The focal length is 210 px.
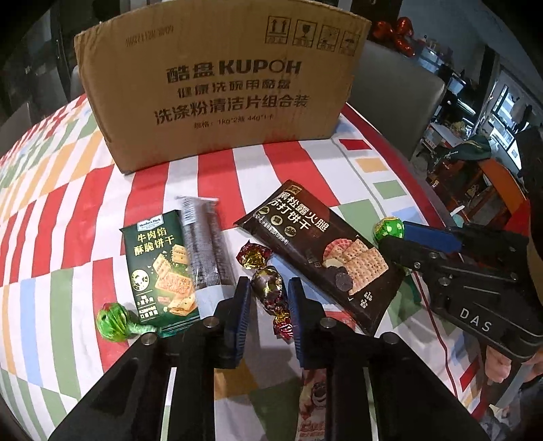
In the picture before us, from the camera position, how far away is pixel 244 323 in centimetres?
9.2

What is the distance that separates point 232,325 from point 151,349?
0.035 metres

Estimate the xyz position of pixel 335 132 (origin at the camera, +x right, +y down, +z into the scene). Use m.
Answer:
(0.083, -0.122, 0.231)

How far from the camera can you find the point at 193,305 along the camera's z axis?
0.113 metres

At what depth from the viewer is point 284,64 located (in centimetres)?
12.4

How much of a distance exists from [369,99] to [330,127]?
51.3 cm

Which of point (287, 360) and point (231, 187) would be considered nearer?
point (287, 360)

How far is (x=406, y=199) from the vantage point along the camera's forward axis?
0.188 meters

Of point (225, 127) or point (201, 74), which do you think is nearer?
point (201, 74)

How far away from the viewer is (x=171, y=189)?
16.3 centimetres

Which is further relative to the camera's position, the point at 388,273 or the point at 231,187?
the point at 231,187

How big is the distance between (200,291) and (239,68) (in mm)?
153

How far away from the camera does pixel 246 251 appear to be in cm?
12.9

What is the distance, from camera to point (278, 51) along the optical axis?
0.112 meters

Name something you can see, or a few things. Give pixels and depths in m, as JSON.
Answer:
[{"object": "foil-wrapped chocolate", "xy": [270, 288], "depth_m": 0.115}, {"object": "box", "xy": [221, 85], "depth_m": 0.127}, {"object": "green cracker packet", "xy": [160, 268], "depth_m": 0.118}]

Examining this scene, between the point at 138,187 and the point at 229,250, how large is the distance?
0.108 meters

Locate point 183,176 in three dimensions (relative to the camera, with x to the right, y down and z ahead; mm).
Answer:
(-76, -48, 171)

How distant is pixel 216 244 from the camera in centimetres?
12.5
